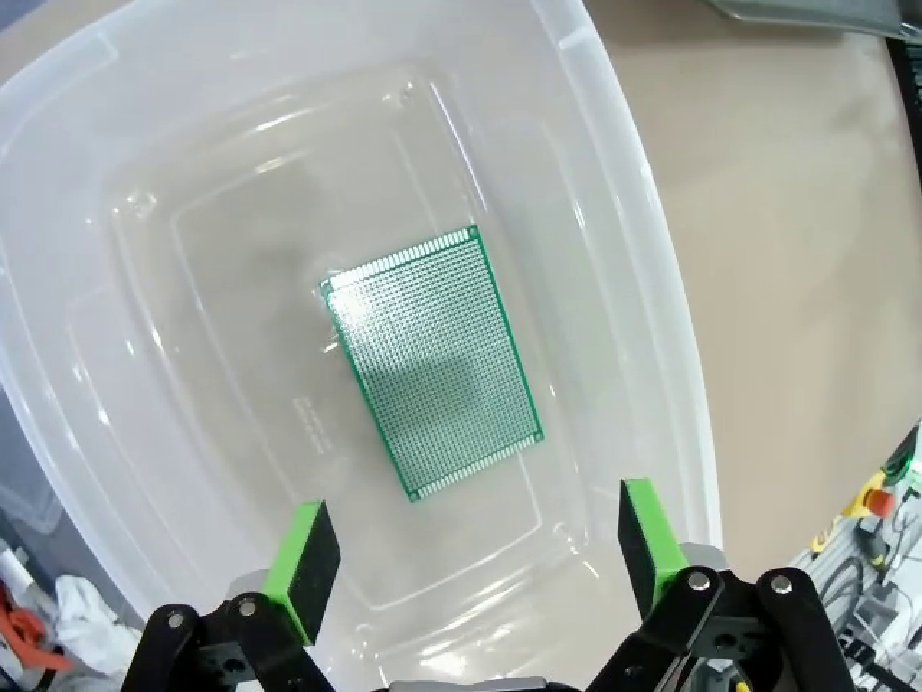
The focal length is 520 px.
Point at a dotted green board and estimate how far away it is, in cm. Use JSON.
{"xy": [421, 320], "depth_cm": 23.7}
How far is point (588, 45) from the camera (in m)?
0.151
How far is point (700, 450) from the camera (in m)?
0.197
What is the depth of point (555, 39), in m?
0.160
